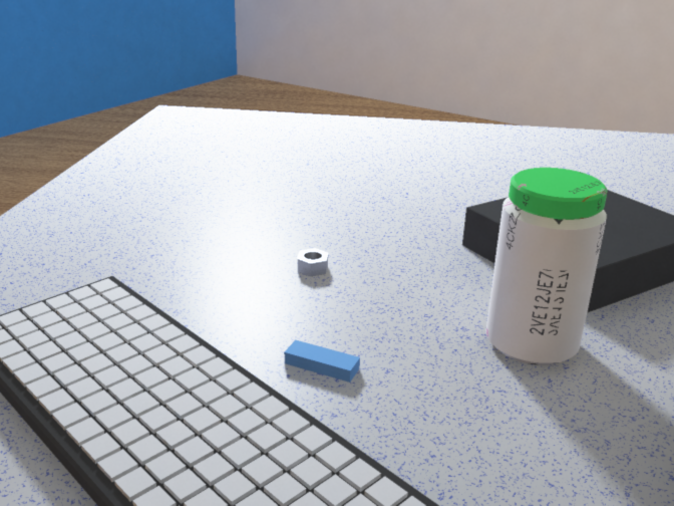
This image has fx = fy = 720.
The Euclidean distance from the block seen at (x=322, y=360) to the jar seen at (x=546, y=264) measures 163 mm.
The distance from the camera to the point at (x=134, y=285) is 612 mm.
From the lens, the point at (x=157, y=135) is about 997 mm away.
